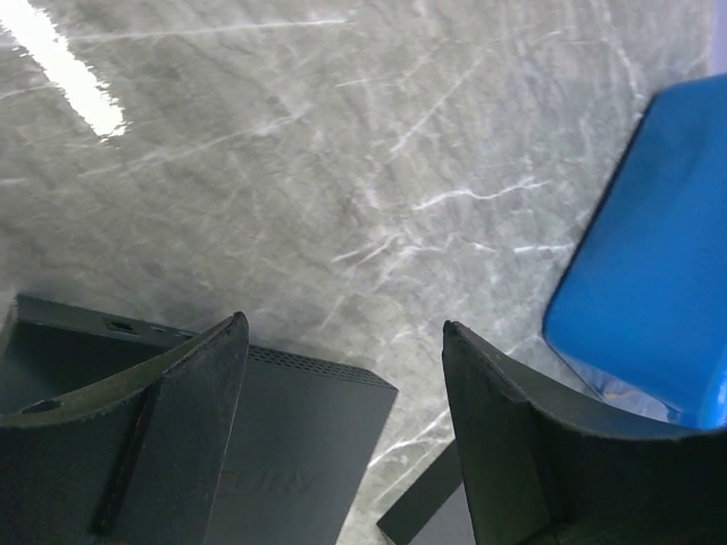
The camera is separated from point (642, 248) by 0.31m.
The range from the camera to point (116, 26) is 0.14m.
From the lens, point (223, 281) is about 0.18m away.
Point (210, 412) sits 0.11m from the camera.
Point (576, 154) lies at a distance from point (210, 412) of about 0.31m.
